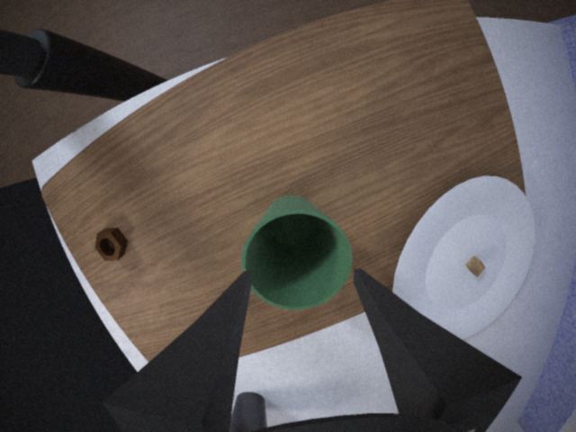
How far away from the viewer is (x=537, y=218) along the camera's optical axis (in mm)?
337

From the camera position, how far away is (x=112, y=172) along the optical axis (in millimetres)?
299

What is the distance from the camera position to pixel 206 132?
0.960ft

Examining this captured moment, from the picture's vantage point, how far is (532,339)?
0.42m

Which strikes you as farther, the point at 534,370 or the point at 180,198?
the point at 534,370

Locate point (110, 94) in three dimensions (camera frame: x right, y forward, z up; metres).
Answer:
(-0.354, 0.444, 0.241)

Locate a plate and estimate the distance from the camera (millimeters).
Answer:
(460, 236), 333 millimeters

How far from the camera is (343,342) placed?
0.38m

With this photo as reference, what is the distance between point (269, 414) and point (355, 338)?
234 millimetres

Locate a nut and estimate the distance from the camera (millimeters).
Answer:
[105, 246], 318 millimeters

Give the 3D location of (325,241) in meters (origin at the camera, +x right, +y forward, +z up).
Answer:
(0.038, 0.279, -0.026)

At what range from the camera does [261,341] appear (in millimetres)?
373

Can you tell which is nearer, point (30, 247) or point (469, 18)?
point (469, 18)

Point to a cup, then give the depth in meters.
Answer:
[296,256], 0.303 meters

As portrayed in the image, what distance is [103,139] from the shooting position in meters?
0.29

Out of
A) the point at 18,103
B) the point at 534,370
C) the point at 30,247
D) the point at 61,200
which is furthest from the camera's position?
the point at 18,103

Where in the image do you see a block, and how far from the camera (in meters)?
(475, 265), 0.328 meters

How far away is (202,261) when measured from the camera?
13.19 inches

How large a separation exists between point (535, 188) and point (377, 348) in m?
0.36

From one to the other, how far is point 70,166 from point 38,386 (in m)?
0.40

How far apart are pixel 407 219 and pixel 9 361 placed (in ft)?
2.17
